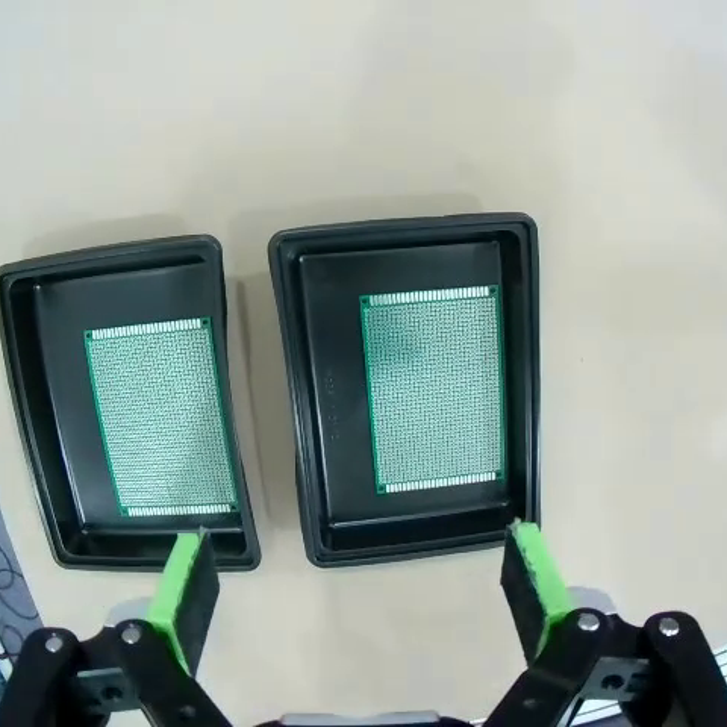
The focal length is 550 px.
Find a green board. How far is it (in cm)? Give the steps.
Location: (435, 359)
Opposite edges: (429, 291), (445, 485)
Size in pixels = √((445 − 429)² + (485 − 291)²) = 195 px
True size ≈ 11.8 cm
Distance from the camera = focal length × true size ÷ size in pixels = 550 × 11.8 ÷ 195 = 33.3 cm
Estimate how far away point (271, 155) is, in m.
0.28
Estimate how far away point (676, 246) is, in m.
0.31
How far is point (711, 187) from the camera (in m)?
0.30
